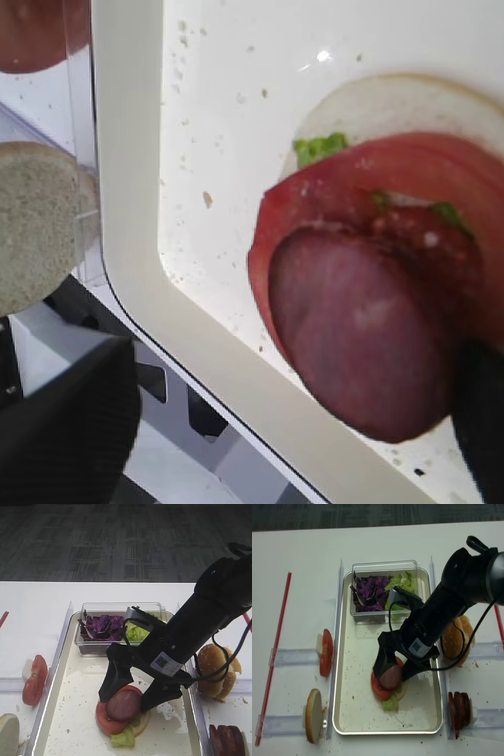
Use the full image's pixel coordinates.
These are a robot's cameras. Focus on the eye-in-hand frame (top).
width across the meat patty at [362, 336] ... 5.6 cm
